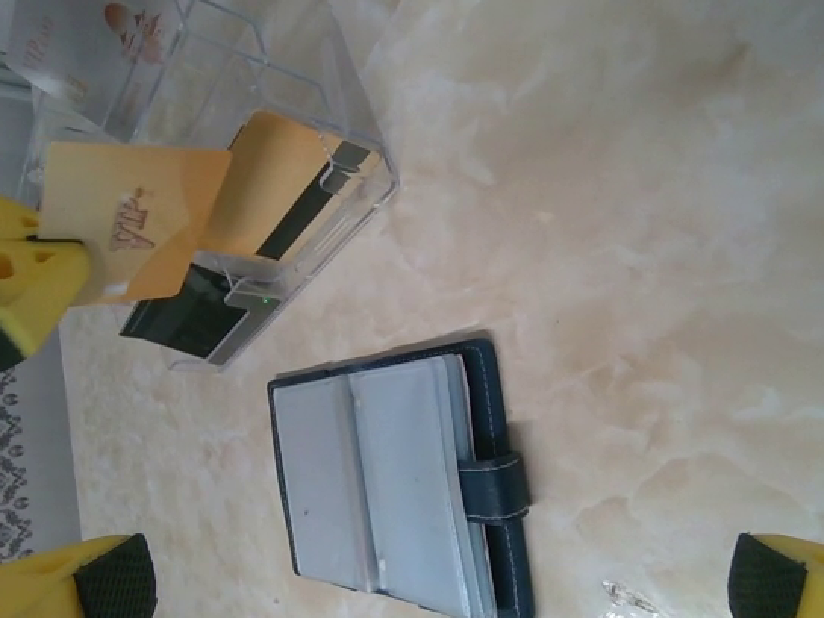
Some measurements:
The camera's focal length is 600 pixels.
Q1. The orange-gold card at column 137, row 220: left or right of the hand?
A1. left

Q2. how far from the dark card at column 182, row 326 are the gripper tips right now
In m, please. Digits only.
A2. 0.278

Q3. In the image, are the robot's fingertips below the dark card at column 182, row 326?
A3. yes

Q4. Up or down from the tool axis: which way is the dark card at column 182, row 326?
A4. down

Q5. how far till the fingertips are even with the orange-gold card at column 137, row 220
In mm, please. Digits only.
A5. 136

